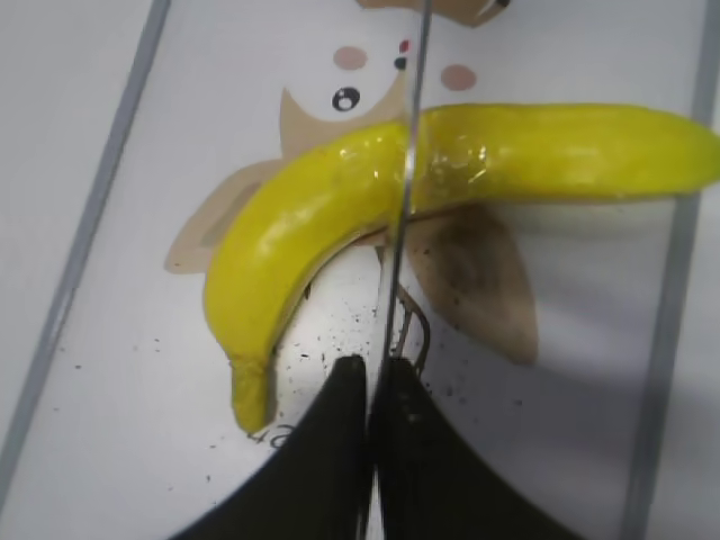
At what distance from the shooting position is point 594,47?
8.18 inches

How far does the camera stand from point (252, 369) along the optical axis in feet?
0.60

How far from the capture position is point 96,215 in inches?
8.42

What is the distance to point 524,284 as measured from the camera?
195 mm

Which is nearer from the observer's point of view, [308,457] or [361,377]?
[308,457]

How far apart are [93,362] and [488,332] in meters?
0.14

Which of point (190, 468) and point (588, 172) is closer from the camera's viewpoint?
point (588, 172)

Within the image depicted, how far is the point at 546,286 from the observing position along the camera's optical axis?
19.4cm

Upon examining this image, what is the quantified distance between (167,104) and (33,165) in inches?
2.38

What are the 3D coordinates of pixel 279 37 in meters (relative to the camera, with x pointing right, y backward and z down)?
(-0.033, -0.217, -0.084)

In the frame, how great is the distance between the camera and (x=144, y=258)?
0.21 metres

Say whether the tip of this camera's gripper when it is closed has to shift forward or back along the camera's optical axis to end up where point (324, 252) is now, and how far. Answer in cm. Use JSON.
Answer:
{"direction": "forward", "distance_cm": 5.8}

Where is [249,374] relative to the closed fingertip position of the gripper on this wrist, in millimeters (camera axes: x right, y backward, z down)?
(-41, -64, 8)

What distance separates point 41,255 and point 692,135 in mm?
233

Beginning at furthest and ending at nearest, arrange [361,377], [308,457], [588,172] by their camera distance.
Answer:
[588,172]
[361,377]
[308,457]

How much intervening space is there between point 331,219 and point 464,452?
0.341ft

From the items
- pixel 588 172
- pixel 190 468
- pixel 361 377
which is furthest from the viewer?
pixel 190 468

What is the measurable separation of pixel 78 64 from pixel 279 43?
8.5cm

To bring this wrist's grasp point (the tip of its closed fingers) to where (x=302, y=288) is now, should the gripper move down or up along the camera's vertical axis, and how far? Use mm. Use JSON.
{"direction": "up", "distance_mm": 21}

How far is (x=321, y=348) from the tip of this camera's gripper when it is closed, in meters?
0.08

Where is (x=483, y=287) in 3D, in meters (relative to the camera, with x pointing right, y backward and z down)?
(0.042, -0.196, 0.012)

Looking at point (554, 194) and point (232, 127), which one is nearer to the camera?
point (554, 194)

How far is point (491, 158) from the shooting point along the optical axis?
0.565ft

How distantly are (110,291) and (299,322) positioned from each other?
0.07 metres

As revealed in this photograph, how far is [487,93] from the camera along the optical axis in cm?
20.8

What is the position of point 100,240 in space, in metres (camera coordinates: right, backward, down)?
(-0.101, -0.212, -0.005)

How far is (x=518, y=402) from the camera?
0.622 feet
